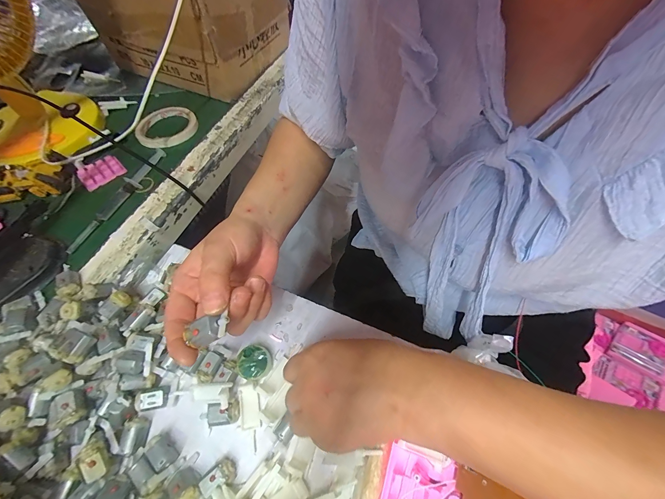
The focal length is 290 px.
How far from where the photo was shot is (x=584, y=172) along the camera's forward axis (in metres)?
0.174

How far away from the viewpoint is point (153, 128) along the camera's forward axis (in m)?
0.511

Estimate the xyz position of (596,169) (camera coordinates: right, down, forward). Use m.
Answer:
(0.156, -0.047, 0.169)

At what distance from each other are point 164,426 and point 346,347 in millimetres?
206

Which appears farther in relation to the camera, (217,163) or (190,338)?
(217,163)

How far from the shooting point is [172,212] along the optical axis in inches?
15.72

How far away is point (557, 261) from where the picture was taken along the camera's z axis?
21.2 cm

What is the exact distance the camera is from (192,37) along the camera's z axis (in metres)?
0.440

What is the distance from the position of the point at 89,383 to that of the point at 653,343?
1.326 metres

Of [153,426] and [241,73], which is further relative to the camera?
[241,73]

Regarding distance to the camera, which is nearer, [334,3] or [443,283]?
[334,3]

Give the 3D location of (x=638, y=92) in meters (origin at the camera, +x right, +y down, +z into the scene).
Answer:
(0.149, -0.076, 0.139)

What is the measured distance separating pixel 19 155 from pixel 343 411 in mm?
591

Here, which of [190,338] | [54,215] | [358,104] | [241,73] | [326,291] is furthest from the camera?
[326,291]

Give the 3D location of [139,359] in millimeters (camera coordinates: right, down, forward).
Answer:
(-187, 106, 276)

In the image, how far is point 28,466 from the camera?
0.795 ft

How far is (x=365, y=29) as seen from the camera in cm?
20.6

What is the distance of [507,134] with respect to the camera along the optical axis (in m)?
0.178

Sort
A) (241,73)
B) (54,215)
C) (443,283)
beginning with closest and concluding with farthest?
(443,283), (54,215), (241,73)

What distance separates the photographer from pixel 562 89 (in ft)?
0.555

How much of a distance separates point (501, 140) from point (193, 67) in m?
0.529

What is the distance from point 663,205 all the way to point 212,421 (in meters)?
0.369

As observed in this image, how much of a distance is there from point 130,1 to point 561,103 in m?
0.586
